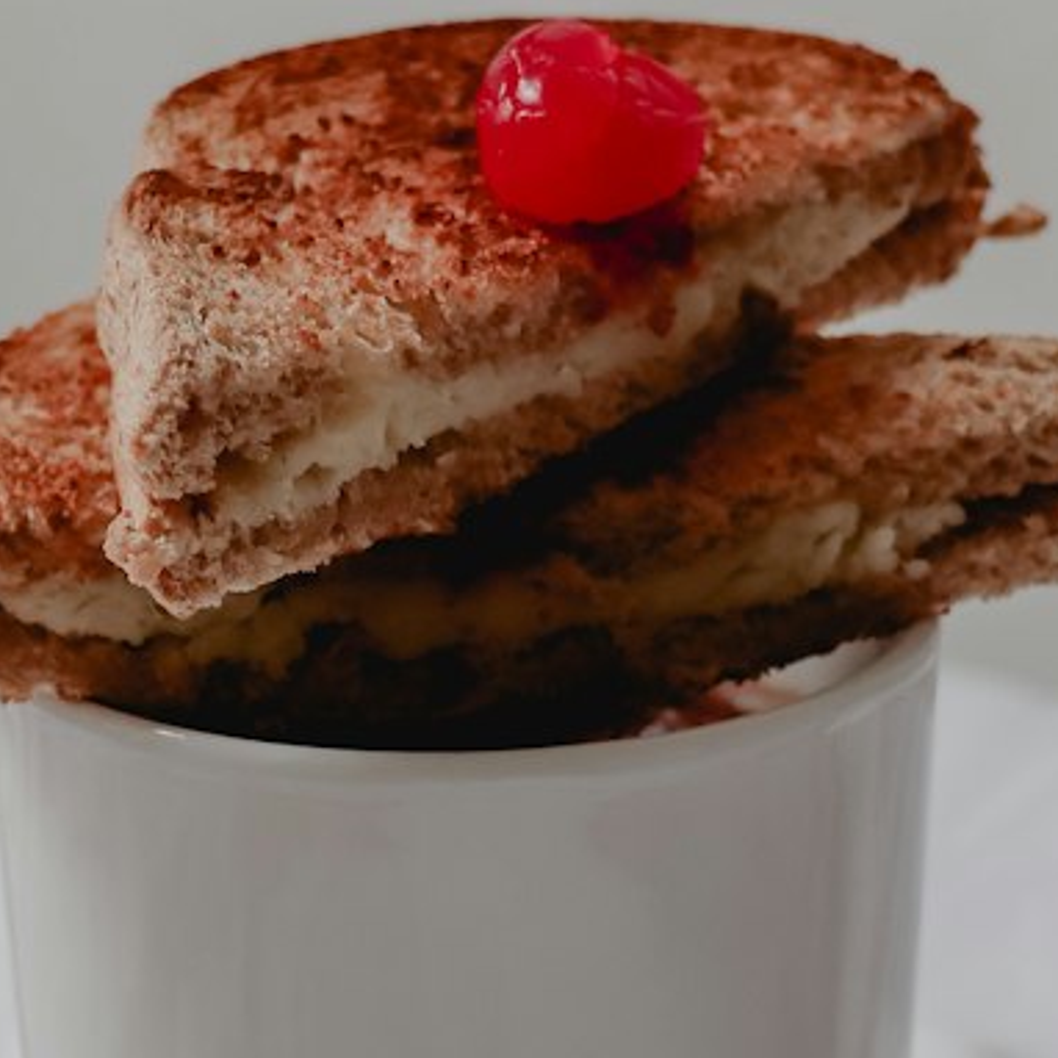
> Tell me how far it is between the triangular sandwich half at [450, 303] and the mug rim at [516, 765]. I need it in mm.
Approximately 40 mm.
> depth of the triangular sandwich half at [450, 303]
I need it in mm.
It's roughly 451 mm from the lens.
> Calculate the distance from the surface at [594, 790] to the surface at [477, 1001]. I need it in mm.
Straight line: 23 mm.
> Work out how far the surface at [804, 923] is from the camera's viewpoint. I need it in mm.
About 470 mm from the camera.
